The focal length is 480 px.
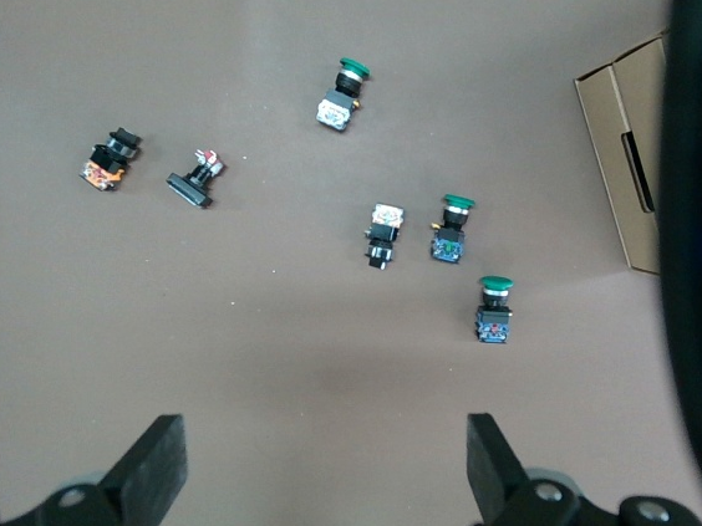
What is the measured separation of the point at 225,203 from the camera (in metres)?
0.60

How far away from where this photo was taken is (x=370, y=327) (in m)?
0.61

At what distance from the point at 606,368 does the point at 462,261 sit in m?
0.23

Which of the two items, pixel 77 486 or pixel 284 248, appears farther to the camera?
pixel 284 248

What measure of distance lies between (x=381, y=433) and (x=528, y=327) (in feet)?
0.76

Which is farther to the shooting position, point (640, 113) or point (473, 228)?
point (473, 228)

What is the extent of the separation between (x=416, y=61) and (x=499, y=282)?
11.09 inches

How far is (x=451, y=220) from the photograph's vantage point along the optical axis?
1.881ft

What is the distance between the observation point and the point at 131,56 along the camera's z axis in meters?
0.58

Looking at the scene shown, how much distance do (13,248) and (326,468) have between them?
496 mm

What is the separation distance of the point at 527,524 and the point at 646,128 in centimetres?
47.6

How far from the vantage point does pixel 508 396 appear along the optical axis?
2.010 feet

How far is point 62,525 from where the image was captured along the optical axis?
0.10 metres

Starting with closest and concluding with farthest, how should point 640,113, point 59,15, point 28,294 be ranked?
point 640,113 → point 59,15 → point 28,294

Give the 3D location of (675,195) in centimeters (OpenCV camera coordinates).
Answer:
(16.4, -3.4, 23.8)

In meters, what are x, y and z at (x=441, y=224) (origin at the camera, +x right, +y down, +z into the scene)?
(0.111, -0.047, 0.588)

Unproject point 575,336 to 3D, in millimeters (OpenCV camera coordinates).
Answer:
(282, 92, 599)

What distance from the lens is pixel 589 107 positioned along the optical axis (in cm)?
54.7

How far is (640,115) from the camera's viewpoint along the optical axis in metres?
0.46

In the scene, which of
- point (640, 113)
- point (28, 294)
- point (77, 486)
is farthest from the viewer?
point (28, 294)

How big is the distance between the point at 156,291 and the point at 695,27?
0.59 metres

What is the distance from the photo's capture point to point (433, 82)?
56.7cm

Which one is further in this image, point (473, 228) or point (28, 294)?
point (28, 294)
